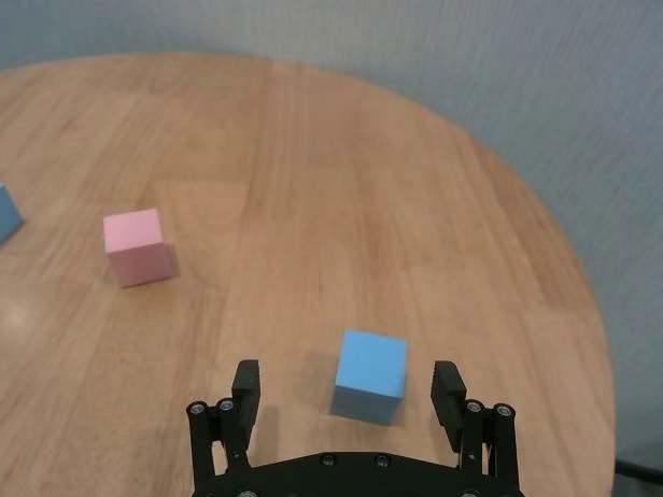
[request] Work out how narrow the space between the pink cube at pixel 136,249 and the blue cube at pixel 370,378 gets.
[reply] approximately 11.3 cm
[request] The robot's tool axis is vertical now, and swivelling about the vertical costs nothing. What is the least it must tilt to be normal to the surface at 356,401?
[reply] approximately 90 degrees
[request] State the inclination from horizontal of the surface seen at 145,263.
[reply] approximately 90 degrees
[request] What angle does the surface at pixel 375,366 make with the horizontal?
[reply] approximately 1 degree
